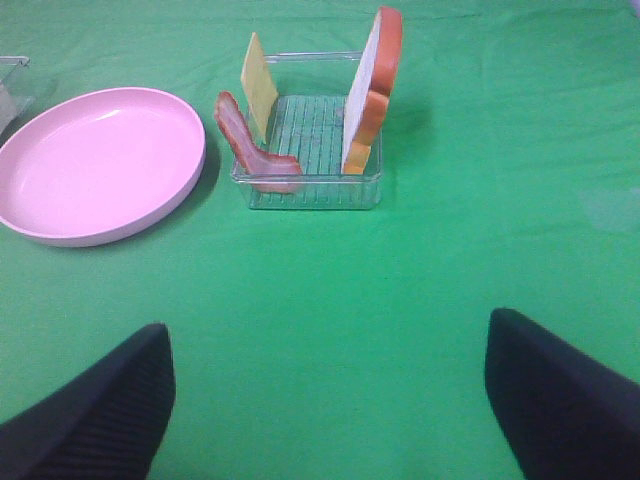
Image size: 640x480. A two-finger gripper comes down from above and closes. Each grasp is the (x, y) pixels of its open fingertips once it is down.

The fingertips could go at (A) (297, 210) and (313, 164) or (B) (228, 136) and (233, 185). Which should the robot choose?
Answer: A

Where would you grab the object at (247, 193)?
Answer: [[289, 211], [312, 162]]

